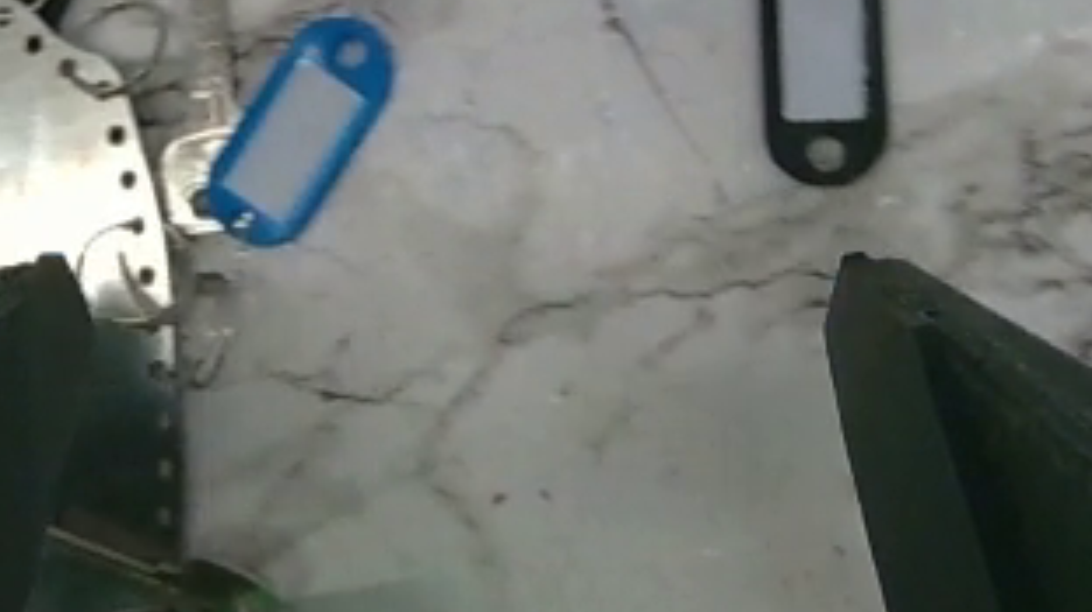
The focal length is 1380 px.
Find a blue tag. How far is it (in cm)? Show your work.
Pixel: (323, 96)
Edges: (236, 232), (370, 22)
Size in the image = sqrt((370 - 236)^2 + (232 - 22)^2) = 249 px
Real size ≈ 4.9 cm
Depth = focal length * real size / size in the image = 1380 * 4.9 / 249 = 27.2 cm
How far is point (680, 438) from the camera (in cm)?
24.4
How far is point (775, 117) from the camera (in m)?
0.24
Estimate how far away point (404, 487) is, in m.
0.26
